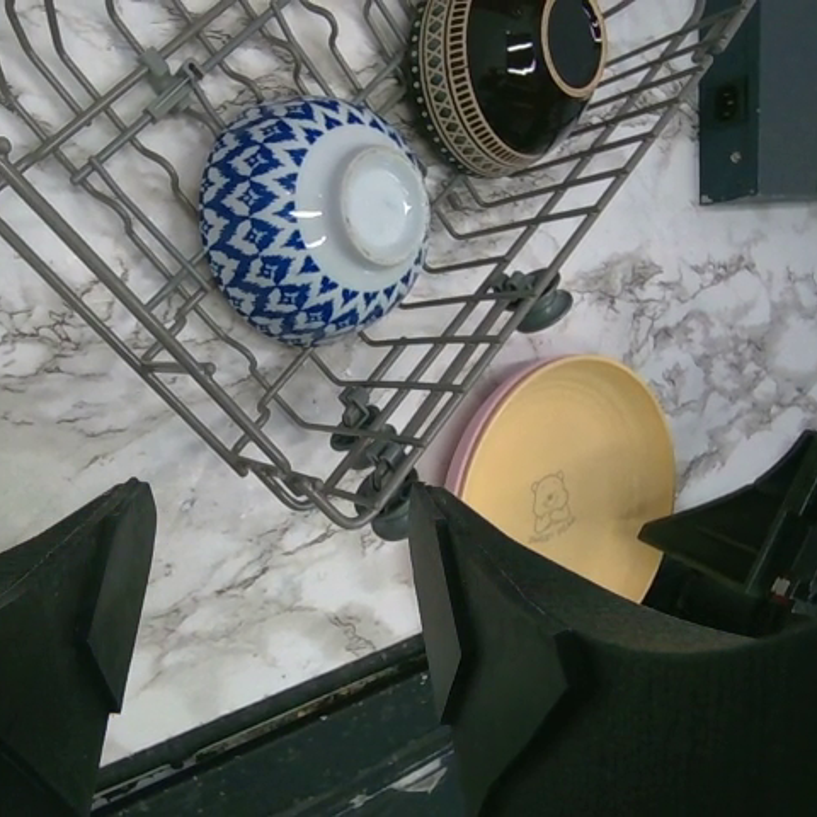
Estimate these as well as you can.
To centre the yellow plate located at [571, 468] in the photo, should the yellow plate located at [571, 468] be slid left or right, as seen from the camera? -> Left
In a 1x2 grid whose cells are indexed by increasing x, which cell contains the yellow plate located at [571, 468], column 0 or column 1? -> Column 1
